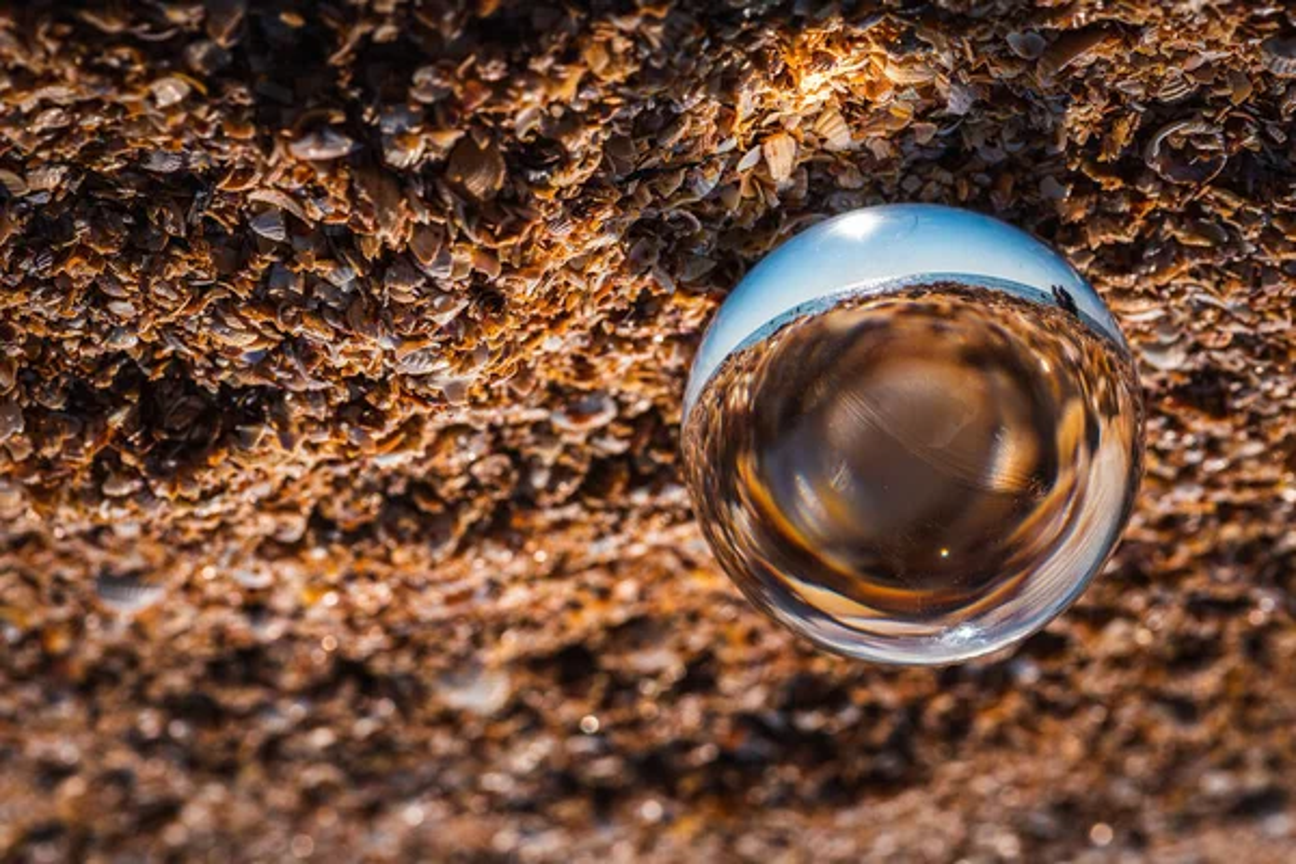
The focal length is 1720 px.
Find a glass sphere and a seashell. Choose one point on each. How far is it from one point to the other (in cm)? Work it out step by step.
Glass sphere: pixel (912, 435), depth ≈ 30.3 cm
Seashell: pixel (1184, 158), depth ≈ 32.9 cm
Offset across the image ≈ 7.7 cm
Depth offset = 32.9 - 30.3 = 2.6 cm
Straight-line distance = √(offset across the image² + depth offset²) = √(7.7² + 2.6²) = 8.1 cm
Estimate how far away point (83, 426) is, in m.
0.34
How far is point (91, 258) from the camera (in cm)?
31.5
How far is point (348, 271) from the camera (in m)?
0.32
